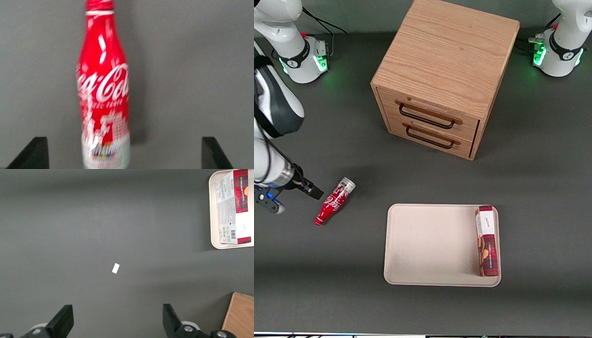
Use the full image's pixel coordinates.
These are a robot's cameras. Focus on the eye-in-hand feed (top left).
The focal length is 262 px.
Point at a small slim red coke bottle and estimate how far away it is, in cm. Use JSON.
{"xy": [103, 86], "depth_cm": 23.1}
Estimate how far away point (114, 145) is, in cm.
24.5
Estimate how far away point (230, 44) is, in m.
0.29
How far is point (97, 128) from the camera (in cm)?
23.8
